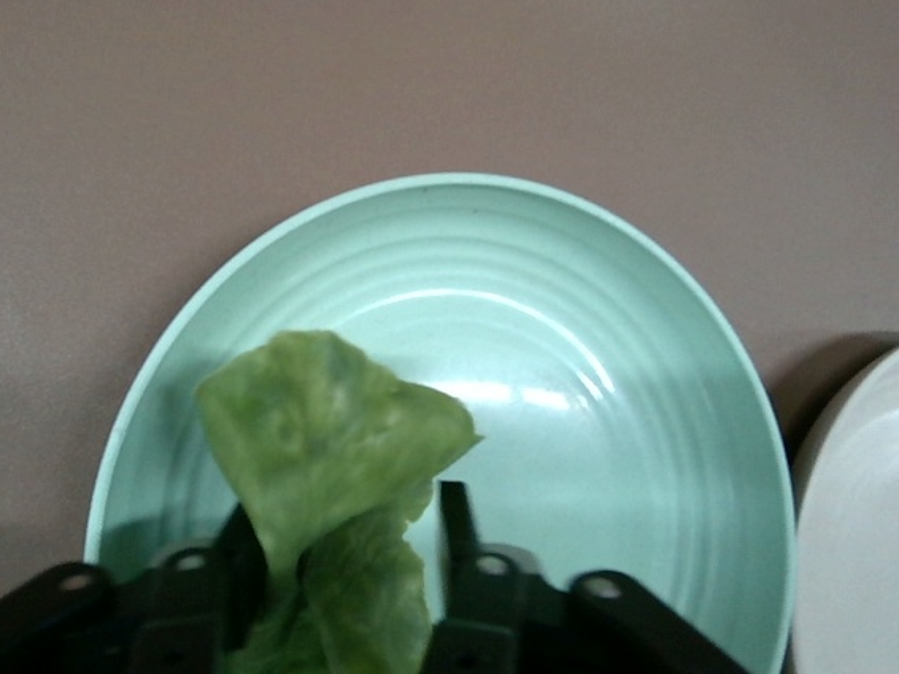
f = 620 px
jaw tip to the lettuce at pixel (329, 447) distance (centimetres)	4.5
